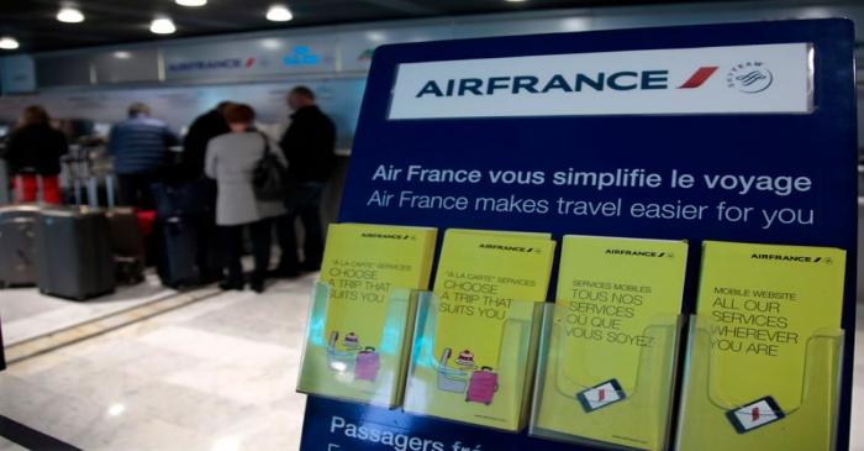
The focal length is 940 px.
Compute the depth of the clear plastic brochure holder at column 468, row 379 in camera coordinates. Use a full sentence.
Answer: Relative to the camera, the clear plastic brochure holder at column 468, row 379 sits at a depth of 929 millimeters.
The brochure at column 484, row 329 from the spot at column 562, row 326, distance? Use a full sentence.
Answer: The direct distance between the brochure at column 484, row 329 and the spot at column 562, row 326 works out to 77 millimeters.
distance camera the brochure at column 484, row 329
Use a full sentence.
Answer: Relative to the camera, the brochure at column 484, row 329 sits at a depth of 930 millimeters.
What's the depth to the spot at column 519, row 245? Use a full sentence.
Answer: In this image, the depth of the spot at column 519, row 245 is roughly 940 millimeters.
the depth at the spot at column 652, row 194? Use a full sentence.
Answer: The range from the camera to the spot at column 652, row 194 is 944 millimeters.
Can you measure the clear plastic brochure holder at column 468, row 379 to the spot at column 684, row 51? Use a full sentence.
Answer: The distance separating the clear plastic brochure holder at column 468, row 379 and the spot at column 684, row 51 is roughly 399 millimeters.
